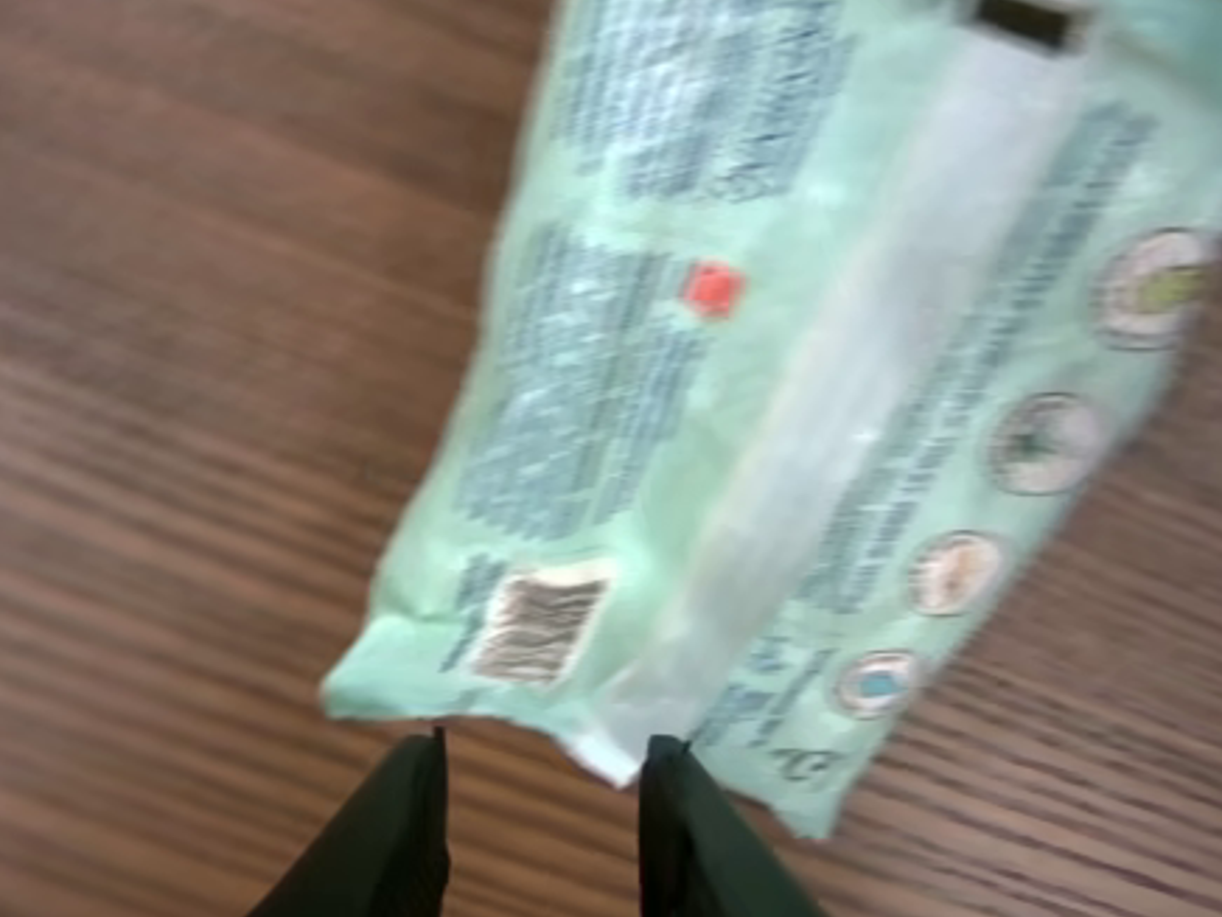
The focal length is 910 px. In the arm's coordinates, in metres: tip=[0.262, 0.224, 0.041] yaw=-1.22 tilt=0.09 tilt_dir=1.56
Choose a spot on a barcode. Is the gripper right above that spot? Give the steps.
Barcode: pixel (545, 601)
Going straight down, the gripper lands at: (562, 590)
Offset right in the picture ~ -0.002 m
Offset up in the picture ~ -0.002 m
Picture right, in the arm's axes = (cos(yaw), sin(yaw)) = (cos(-1.22), sin(-1.22)) = (0.344, -0.939)
Picture up, in the arm's axes = (-sin(yaw), cos(yaw)) = (0.939, 0.344)
Move = offset right * picture right + offset up * picture up = -0.002 * (0.344, -0.939) + (-0.002) * (0.939, 0.344) = (-0.003, 0.001) m
Target = tip + move = (0.262, 0.224) + (-0.003, 0.001) = (0.259, 0.225) m
Length of the move = sqrt((-0.003)**2 + 0.001**2) = 0.003 m
Lined up (within 0.02 m)? 0.003 < 0.02, so yes
